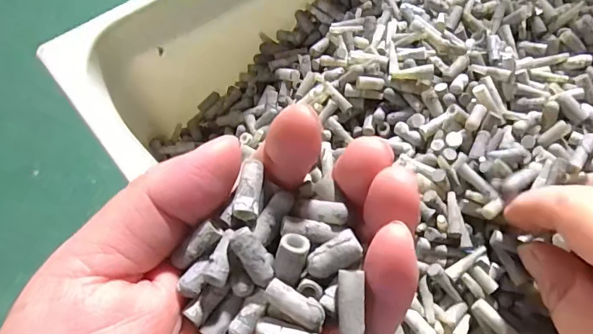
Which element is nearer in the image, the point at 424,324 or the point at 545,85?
the point at 424,324

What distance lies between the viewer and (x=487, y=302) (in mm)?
186

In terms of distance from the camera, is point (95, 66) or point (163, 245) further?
point (95, 66)

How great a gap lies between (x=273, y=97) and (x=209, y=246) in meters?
0.145

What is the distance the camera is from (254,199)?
12.1cm

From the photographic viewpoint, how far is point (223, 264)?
0.115 meters

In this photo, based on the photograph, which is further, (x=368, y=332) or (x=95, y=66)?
(x=95, y=66)

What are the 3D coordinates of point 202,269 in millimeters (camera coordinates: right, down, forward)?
(-25, 27, 116)

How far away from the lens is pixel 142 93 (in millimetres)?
238

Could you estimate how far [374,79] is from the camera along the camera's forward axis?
0.230 metres

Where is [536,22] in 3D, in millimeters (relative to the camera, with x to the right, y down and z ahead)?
(135, -81, 247)

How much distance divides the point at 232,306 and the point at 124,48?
0.153m

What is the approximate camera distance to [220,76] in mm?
273

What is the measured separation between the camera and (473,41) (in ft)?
0.788

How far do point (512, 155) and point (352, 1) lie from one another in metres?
0.143

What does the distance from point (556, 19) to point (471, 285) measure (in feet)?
0.525

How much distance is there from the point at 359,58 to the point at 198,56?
9.1 cm

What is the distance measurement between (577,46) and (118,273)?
0.254 meters

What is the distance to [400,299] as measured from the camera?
0.111 meters

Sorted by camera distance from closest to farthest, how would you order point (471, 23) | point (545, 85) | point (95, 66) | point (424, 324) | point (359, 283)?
point (359, 283)
point (424, 324)
point (95, 66)
point (545, 85)
point (471, 23)

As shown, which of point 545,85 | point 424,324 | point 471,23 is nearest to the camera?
point 424,324

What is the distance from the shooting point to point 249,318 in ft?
0.379

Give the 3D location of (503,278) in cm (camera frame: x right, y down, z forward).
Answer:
(8.9, 4.8, 19.0)
